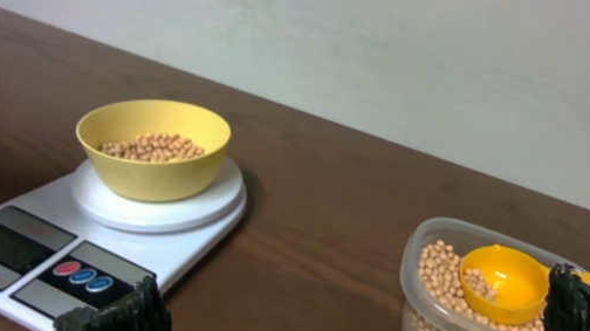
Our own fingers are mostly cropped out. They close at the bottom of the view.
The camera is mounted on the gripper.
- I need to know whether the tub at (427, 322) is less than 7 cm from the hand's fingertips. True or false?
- false
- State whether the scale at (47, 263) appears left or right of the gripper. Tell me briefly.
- Left, judging by the image.
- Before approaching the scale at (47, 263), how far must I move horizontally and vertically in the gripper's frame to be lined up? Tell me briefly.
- Go 21.1 cm left and 9.1 cm down.
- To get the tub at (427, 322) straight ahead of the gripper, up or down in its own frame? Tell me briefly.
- Go down.
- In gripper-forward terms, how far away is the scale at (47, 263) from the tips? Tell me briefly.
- 14.1 cm from the fingertips.
